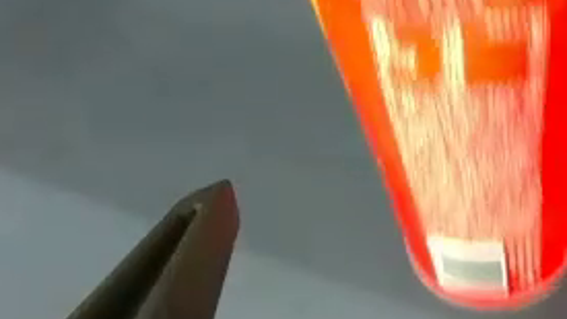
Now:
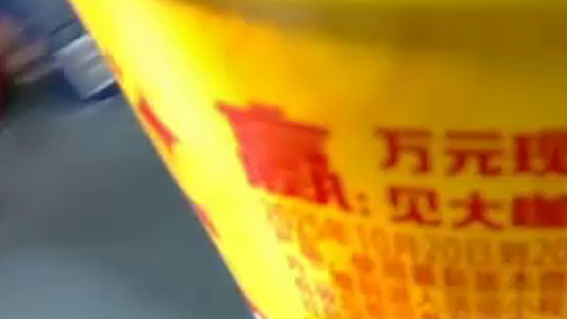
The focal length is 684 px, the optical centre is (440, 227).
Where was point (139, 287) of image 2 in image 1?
out of view
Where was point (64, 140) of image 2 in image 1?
out of view
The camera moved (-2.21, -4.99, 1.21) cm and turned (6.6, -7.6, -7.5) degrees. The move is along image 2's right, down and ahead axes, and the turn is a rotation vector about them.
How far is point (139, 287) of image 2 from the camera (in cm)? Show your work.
Same point in image 1: out of view, so can't triangulate
Depth ≈ 32.5 cm
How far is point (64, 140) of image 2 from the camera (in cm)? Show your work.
Same point in image 1: out of view, so can't triangulate
Depth ≈ 40.5 cm
